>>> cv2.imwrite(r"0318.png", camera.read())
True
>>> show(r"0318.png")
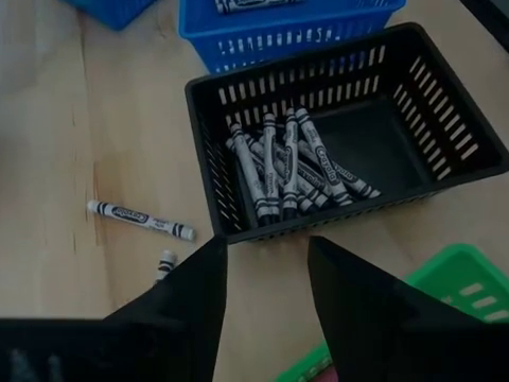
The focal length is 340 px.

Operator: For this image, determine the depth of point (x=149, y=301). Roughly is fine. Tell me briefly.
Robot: Maybe 63 millimeters.
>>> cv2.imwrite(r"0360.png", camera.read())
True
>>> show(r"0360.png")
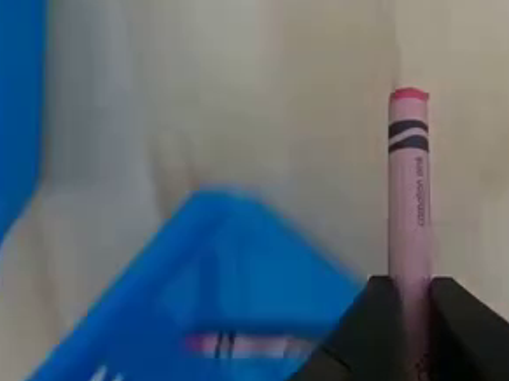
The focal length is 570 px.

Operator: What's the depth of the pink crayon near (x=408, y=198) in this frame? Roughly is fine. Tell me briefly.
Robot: Estimated at 106 millimeters.
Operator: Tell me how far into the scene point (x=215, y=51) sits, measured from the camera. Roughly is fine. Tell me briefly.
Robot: Looks like 198 millimeters.
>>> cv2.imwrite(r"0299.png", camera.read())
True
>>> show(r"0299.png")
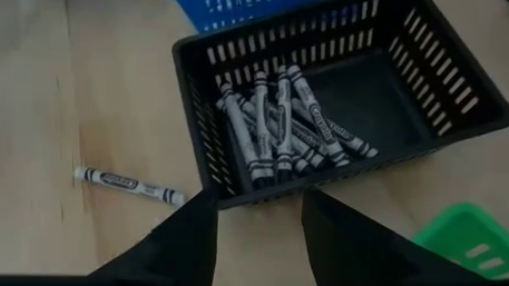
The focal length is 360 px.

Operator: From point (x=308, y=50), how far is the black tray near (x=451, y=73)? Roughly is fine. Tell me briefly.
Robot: About 88 millimeters.
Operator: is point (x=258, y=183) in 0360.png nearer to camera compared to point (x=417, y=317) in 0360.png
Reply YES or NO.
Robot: NO
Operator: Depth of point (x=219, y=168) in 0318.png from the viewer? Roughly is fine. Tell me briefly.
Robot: Close to 218 millimeters.
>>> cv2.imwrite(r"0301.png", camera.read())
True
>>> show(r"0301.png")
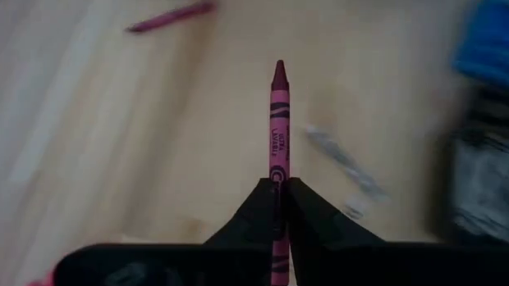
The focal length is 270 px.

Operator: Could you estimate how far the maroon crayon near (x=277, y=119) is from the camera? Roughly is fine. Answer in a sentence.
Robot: Its depth is about 101 millimeters.
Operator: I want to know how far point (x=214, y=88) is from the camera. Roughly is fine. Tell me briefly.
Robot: Estimated at 243 millimeters.
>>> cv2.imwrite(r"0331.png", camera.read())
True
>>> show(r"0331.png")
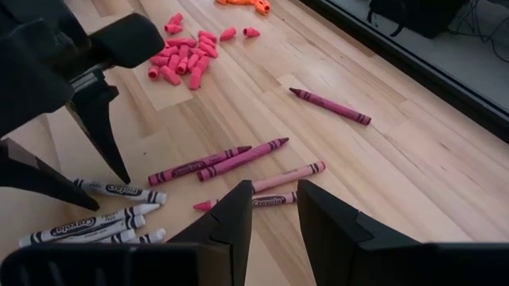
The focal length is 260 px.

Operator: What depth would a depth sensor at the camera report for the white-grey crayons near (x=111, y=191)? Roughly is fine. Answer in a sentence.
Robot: Its depth is about 200 millimeters.
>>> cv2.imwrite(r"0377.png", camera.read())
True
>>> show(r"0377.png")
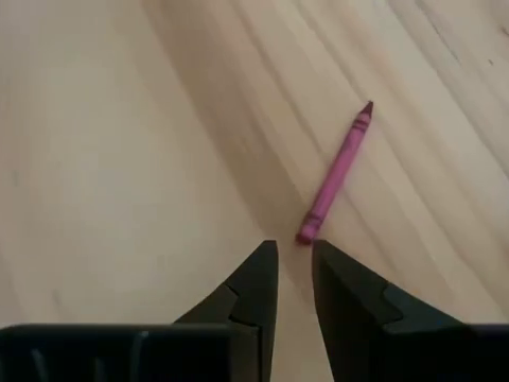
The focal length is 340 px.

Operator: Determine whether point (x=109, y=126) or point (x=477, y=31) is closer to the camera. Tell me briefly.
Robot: Point (x=109, y=126).
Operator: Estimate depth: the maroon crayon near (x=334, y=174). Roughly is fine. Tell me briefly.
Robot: Maybe 179 millimeters.
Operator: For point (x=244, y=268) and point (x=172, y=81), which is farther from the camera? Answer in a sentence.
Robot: Point (x=172, y=81) is deeper.
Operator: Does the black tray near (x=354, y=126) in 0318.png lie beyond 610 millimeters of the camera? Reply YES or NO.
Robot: NO
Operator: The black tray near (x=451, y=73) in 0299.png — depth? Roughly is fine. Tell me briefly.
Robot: Depth: 210 millimeters.
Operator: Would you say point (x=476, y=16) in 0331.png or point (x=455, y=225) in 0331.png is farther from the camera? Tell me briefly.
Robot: Point (x=476, y=16) in 0331.png.
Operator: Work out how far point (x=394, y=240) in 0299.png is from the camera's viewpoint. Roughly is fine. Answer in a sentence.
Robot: It's roughly 74 millimeters from the lens.
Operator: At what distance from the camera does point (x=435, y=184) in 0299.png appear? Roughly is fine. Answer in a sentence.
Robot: It's 224 millimeters away.
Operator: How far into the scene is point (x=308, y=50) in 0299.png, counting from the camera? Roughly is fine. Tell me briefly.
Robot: Close to 251 millimeters.
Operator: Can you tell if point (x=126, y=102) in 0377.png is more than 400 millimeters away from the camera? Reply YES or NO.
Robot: NO
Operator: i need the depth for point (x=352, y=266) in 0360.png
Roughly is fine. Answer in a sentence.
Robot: It's about 211 millimeters away.
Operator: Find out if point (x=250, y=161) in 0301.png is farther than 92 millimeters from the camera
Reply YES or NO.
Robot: YES
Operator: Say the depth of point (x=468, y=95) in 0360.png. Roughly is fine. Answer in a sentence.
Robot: Its depth is about 190 millimeters.
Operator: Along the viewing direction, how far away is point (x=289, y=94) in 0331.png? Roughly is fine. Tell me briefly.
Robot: Estimated at 287 millimeters.
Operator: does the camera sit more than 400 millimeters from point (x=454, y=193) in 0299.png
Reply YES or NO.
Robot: NO
